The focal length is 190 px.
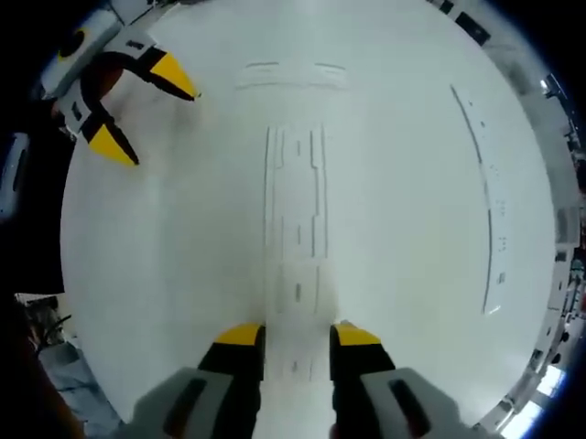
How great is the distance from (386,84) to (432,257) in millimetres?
162

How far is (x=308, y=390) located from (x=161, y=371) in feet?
0.447

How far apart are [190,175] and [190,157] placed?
1.4 centimetres

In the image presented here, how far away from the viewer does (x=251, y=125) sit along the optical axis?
0.123 meters

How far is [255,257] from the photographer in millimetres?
120

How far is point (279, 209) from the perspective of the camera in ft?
0.397

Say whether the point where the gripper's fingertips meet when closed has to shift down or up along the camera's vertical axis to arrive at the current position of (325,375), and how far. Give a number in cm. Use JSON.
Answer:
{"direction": "down", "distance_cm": 5.4}

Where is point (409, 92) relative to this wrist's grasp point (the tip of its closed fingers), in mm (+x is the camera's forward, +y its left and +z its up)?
(1, -104, 194)

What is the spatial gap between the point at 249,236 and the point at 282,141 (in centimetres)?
6.8

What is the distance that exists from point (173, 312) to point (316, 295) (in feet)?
0.351

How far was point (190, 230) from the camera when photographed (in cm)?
11.9

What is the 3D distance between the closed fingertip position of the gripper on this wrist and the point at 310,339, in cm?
2.1

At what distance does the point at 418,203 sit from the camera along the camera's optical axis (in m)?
0.124

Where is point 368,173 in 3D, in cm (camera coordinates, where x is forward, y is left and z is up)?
(12.3, -5.2, 4.1)

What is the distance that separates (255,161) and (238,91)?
0.234 feet

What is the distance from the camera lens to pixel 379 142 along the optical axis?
12.5 centimetres

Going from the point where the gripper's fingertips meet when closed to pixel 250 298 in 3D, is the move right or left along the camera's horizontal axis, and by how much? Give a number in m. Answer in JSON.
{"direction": "left", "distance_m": 0.040}

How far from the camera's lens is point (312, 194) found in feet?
0.399

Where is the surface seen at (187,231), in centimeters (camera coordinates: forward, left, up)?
(11.9, 7.4, 0.0)

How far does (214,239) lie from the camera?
0.119 m

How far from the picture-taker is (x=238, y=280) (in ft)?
0.390

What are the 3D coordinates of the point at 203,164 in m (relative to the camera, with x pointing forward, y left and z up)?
(0.121, 0.064, 0.048)
